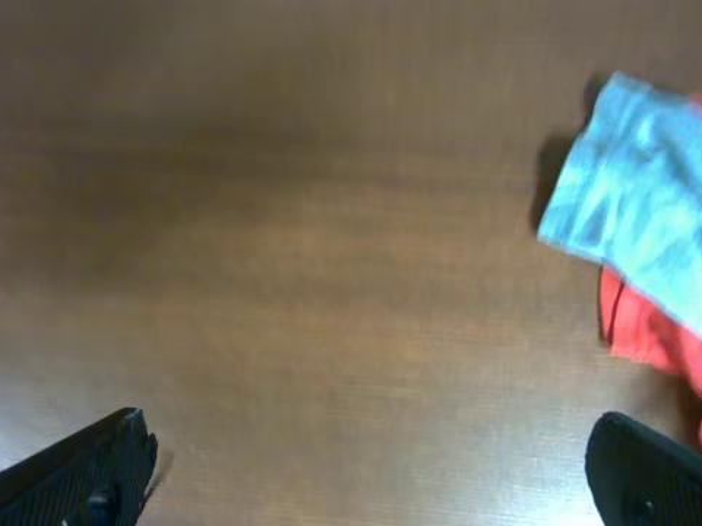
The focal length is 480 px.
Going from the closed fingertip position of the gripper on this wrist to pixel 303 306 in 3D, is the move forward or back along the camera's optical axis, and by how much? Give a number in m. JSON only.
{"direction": "forward", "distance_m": 0.171}

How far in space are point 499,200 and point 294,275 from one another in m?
0.12

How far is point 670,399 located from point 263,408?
0.22m

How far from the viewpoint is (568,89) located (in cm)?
26.9

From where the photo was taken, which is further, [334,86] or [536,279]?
[334,86]

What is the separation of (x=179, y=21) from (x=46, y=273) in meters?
0.17

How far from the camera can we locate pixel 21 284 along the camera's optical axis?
281 millimetres

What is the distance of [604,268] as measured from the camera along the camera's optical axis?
25.2 cm

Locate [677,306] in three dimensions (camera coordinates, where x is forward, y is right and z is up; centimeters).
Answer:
(21.9, 15.6, -2.1)

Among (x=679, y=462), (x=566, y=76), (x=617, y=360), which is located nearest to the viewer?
(x=679, y=462)

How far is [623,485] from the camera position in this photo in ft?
0.27

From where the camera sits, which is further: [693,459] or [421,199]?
[421,199]

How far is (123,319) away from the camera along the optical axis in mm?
273

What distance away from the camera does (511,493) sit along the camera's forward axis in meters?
0.24

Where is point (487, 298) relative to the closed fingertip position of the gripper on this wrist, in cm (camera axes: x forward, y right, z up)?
(16.4, 7.2, 1.5)

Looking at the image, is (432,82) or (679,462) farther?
(432,82)

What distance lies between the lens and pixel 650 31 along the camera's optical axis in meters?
0.27

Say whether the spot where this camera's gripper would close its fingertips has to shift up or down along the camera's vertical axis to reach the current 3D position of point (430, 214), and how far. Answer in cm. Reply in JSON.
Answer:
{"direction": "up", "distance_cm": 6.2}

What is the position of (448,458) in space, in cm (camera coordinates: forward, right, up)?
(25.0, 5.2, -10.4)

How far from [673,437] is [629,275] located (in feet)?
0.31

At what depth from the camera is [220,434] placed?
261 millimetres

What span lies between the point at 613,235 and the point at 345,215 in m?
0.14

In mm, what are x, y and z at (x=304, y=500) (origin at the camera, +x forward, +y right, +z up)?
(253, -24, -126)

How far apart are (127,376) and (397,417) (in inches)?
5.95

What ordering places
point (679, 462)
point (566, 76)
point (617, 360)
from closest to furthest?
point (679, 462), point (617, 360), point (566, 76)

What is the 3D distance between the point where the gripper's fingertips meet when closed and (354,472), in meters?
0.18

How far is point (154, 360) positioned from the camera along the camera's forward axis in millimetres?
269
